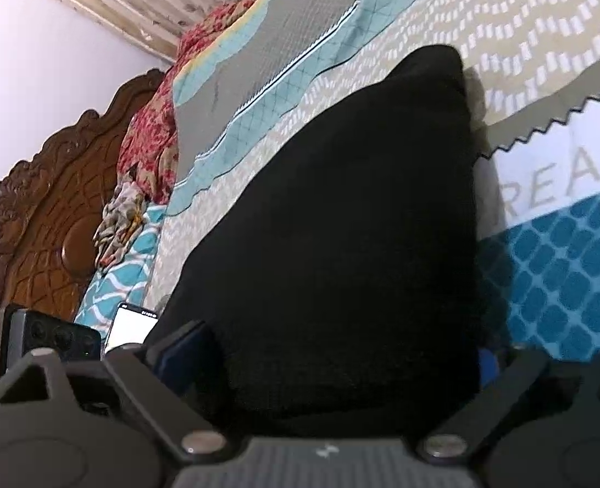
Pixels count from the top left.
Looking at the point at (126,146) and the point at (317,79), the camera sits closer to the point at (317,79).
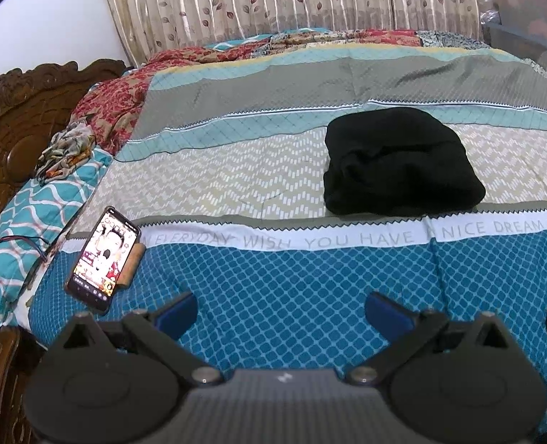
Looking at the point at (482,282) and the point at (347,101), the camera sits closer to the point at (482,282).
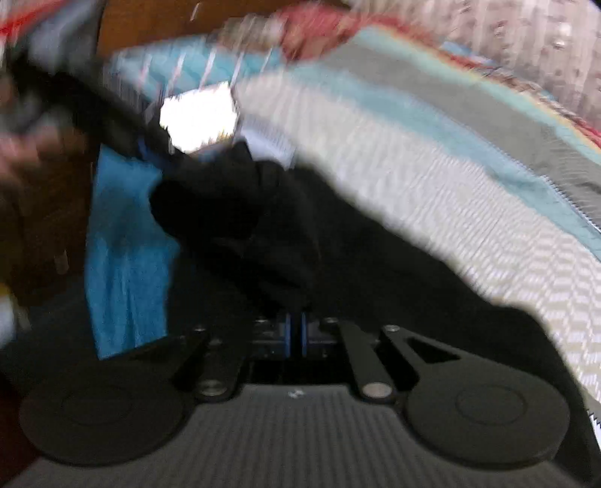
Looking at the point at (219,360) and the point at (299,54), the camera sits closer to the point at (219,360).
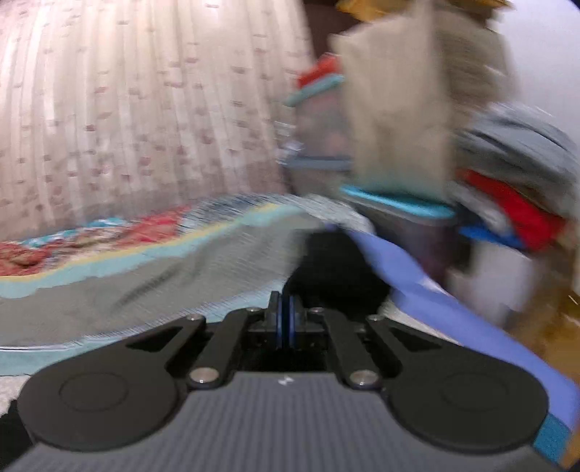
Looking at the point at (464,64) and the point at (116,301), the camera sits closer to the point at (464,64).
